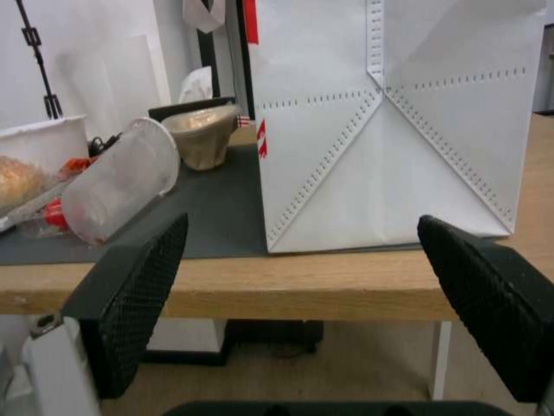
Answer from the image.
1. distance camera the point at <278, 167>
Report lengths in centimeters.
approximately 21 centimeters
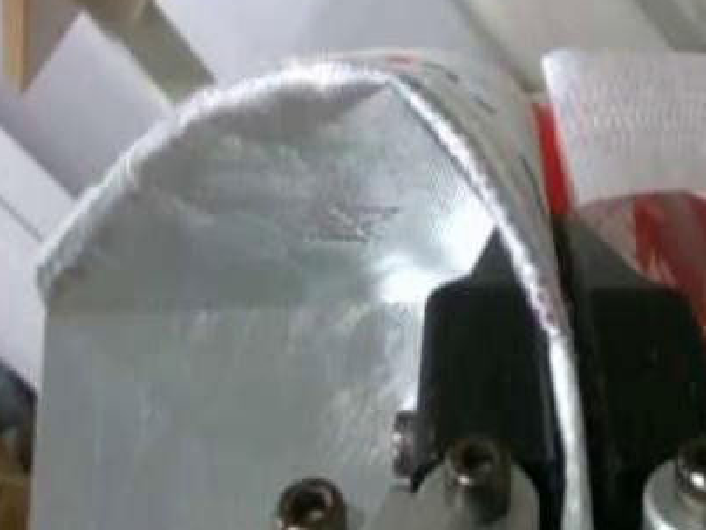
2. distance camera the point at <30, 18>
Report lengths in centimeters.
approximately 64 centimeters
